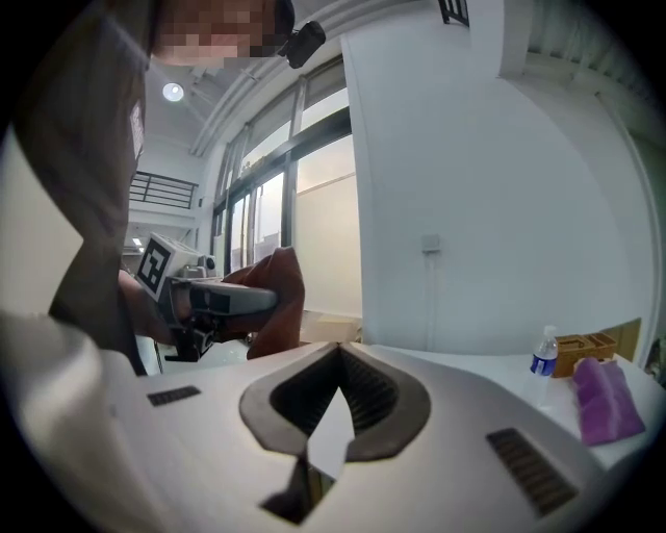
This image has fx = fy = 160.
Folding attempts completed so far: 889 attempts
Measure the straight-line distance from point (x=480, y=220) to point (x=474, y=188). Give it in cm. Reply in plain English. The Euclidean distance from point (x=480, y=220) to point (x=474, y=188) measures 15.5 cm.
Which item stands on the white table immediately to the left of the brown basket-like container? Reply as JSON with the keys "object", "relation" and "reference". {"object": "plastic bottle", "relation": "next to", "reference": "brown basket-like container"}
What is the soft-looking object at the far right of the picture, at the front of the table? It is a purple cloth.
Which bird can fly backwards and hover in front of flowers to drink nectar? The hummingbird
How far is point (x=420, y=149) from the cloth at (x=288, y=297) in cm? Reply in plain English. The estimated distance from the cloth at (x=288, y=297) to point (x=420, y=149) is 98.0 cm.
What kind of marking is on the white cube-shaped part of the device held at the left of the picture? It has a black and white square marker pattern, like a fiducial tag.
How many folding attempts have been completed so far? 889 attempts
